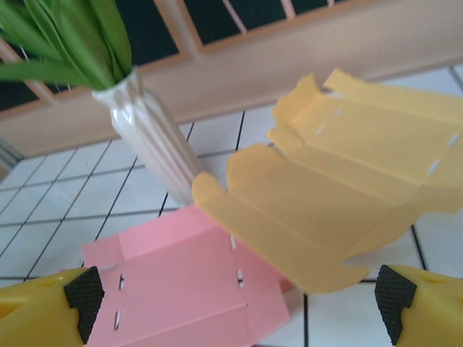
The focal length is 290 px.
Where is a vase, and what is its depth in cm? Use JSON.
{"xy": [140, 118], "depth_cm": 28.9}
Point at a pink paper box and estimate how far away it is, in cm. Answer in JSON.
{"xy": [195, 289], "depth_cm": 30.3}
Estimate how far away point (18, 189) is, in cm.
61.3
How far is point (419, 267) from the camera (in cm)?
24.1
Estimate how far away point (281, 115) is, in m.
0.407
